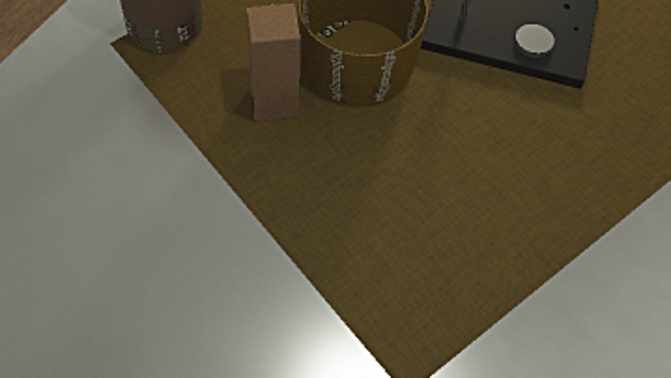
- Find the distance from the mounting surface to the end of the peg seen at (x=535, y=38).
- Around 0.6 centimeters
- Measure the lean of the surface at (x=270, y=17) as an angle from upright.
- Around 90°
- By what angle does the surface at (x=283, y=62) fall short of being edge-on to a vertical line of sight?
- Around 0°
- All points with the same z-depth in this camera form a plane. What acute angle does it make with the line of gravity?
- Around 60°
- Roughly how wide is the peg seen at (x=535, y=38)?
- Around 3.1 centimeters
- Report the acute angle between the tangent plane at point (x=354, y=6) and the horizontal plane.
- Around 85°
